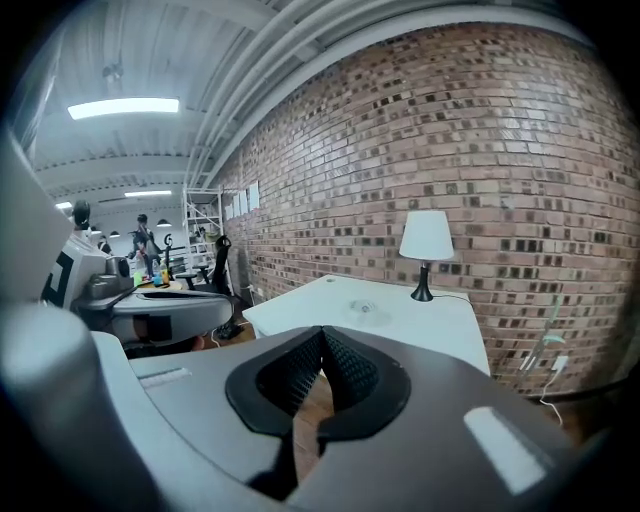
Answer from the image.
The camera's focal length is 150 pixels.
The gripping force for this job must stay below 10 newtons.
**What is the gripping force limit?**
The gripping force must stay below 10 newtons.

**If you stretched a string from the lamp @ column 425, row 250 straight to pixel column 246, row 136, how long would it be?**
227.8 centimeters.

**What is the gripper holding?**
Nothing

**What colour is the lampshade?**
The lampshade is white.

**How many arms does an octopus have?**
Eight arms

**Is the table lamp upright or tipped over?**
Upright

